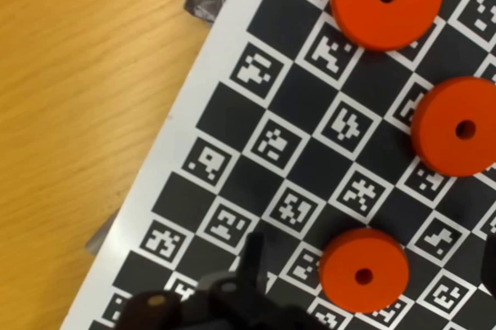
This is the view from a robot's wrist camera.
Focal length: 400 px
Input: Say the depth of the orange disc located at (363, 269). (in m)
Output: 0.172 metres
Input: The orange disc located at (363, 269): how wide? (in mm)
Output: 36 millimetres
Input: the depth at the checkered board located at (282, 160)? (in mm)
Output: 159 millimetres
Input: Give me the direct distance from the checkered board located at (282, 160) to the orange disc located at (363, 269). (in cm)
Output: 5.8 centimetres
